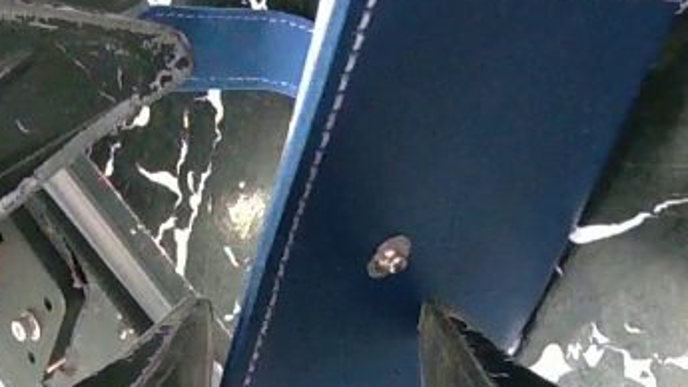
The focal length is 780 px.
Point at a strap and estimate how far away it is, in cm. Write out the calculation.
Pixel: (244, 48)
Edges: (222, 89), (227, 9)
Apparent span = √((227 - 222)² + (89 - 9)²) = 80 px
Real span ≈ 2.0 cm
Distance = focal length · real span / apparent span = 780 · 2.0 / 80 = 19.5 cm
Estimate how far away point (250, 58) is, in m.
0.20
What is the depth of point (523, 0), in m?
0.12
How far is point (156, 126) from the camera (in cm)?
26.2
